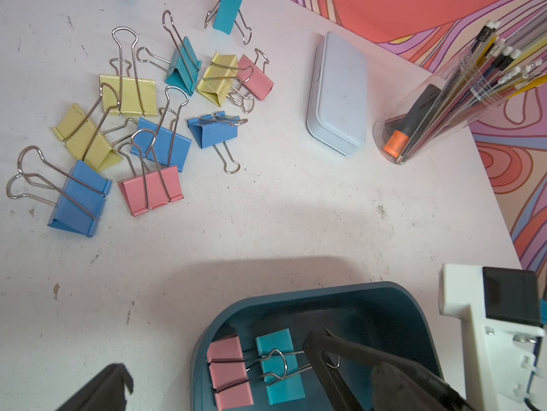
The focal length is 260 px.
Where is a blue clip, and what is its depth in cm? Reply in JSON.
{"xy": [80, 201], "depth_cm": 21.4}
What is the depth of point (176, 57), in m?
0.30
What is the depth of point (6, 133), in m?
0.22
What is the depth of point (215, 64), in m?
0.31
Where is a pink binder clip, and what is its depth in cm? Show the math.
Position in the image: (148, 192)
Endpoints: (132, 135), (159, 207)
Span in the image = sqrt((159 - 132)^2 + (207 - 135)^2) = 77 px
Physical span: about 7.0 cm
Distance from the camera = focal length * physical span / span in the image = 260 * 7.0 / 77 = 23.6 cm
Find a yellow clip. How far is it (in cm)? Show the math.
Position in the image: (216, 82)
Endpoints: (206, 69), (232, 83)
Span in the image = sqrt((232 - 206)^2 + (83 - 69)^2) = 30 px
Physical span: about 3.5 cm
Distance from the camera = focal length * physical span / span in the image = 260 * 3.5 / 30 = 30.3 cm
